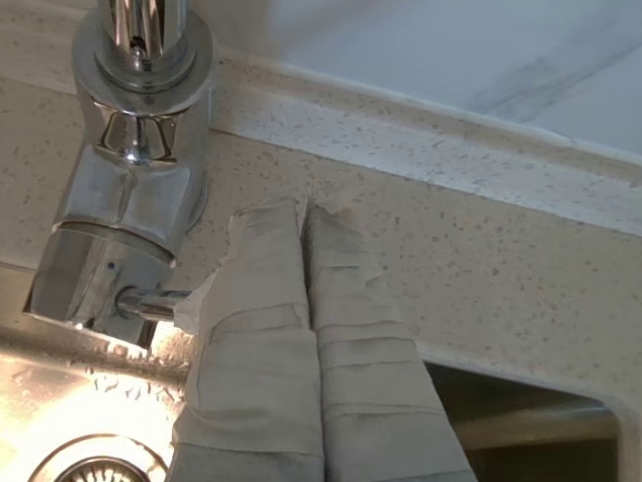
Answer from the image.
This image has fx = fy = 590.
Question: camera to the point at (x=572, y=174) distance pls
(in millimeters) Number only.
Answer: 297

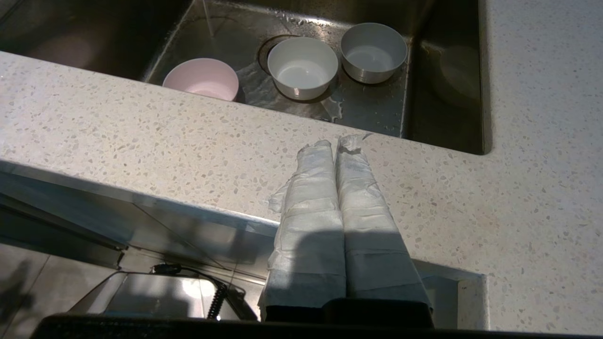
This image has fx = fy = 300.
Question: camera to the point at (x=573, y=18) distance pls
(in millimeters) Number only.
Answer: 332

